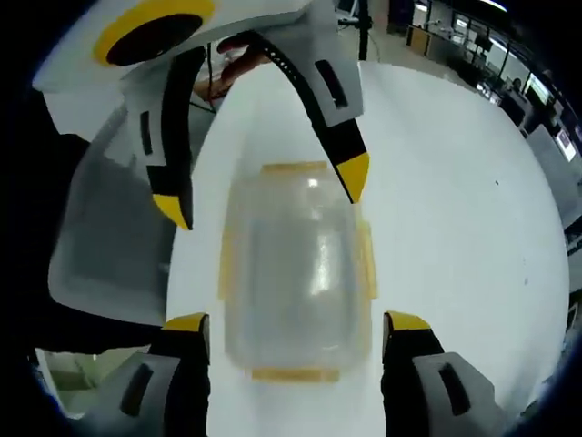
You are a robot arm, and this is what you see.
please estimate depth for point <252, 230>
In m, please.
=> Maybe 0.232 m.
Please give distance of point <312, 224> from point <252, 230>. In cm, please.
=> About 7.3 cm, straight-line.
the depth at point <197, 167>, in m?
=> I'd estimate 0.287 m.
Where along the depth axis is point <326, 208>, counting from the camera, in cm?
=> Close to 23.3 cm.
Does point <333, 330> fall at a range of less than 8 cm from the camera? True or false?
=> false
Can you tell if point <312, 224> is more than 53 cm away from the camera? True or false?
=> false
